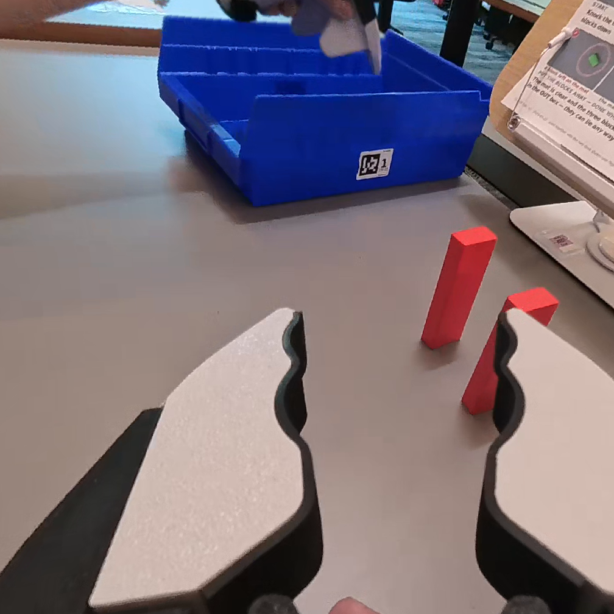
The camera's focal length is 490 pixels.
Prompt: Need depth of the point at (x=550, y=33) from the camera. (in metres) Answer in JSON.
Response: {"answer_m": 0.436}

Prompt: At what distance from the camera does the point at (x=534, y=3) appear (metres)? Answer in JSON.
Response: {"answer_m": 2.020}

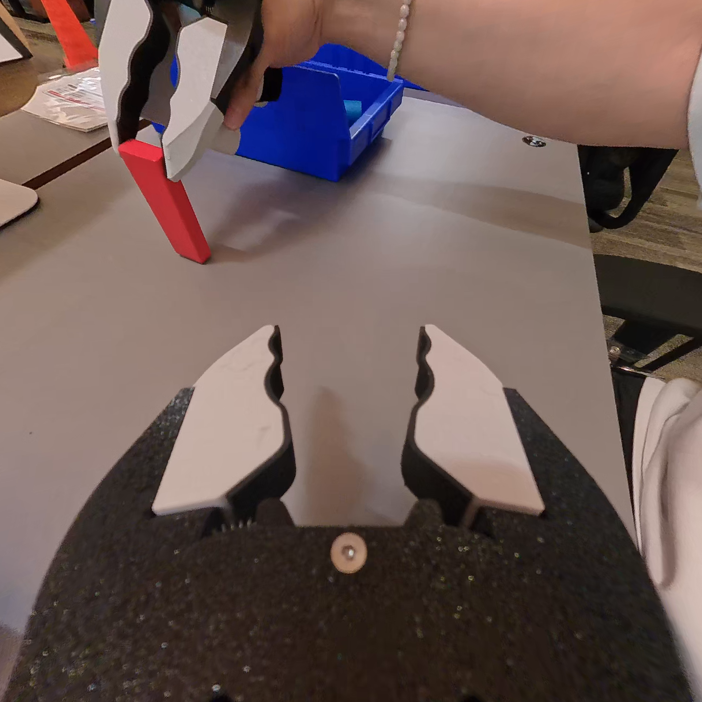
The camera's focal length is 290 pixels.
Prompt: Need depth of the point at (x=302, y=613) from the camera. (in metres) Answer in JSON.
Response: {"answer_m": 0.043}

Prompt: At what distance from the camera does the point at (x=297, y=287) appear (metres)? Answer in JSON.
Response: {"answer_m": 0.262}

